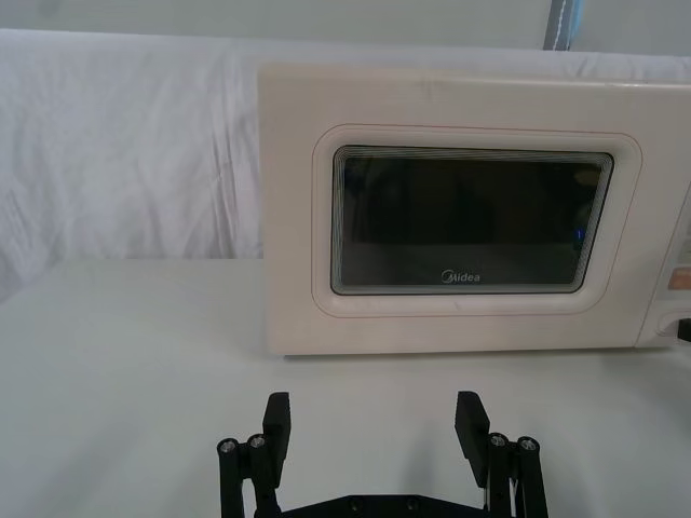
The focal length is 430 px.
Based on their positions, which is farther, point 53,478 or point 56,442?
point 56,442

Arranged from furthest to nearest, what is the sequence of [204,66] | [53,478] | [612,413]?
[204,66]
[612,413]
[53,478]

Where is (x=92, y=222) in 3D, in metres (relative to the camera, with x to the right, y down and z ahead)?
(-0.396, -0.057, 0.656)

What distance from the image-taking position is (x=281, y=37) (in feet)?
2.72

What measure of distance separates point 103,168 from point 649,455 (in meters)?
0.72

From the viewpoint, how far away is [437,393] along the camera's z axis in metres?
0.36

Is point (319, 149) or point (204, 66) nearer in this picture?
point (319, 149)

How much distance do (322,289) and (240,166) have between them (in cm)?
36.6

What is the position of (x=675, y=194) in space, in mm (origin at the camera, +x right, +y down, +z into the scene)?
(271, -54, 352)

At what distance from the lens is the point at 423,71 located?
0.30 metres

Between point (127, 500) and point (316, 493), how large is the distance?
12.2 centimetres

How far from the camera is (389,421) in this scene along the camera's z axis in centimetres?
33.4

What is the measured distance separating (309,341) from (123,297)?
0.28 m

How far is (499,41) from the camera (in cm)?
85.5

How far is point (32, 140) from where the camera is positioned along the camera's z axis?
1.985 ft

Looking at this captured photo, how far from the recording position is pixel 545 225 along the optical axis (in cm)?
35.8

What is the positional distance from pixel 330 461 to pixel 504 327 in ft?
0.64

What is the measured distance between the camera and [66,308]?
1.606 ft

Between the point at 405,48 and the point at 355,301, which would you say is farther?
the point at 405,48

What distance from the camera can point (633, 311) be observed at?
39.4cm

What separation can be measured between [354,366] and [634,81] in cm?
32.3

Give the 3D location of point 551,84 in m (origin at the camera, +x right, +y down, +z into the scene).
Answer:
(0.146, -0.127, 0.307)

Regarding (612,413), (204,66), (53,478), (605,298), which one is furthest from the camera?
(204,66)
